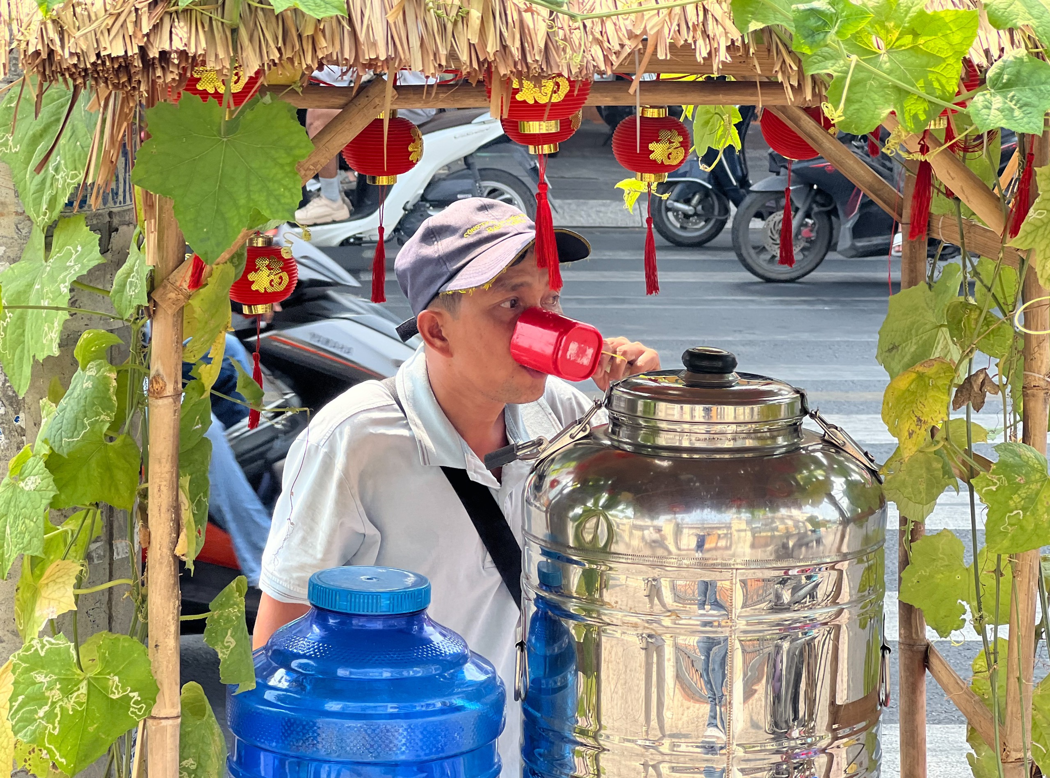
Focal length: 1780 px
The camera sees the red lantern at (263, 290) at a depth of 222 centimetres.
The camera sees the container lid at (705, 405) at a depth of 179 centimetres.
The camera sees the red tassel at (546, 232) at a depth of 192 centimetres.
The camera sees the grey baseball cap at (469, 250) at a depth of 225 centimetres.
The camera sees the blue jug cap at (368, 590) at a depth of 175 centimetres.
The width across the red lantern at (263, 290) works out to 8 centimetres.
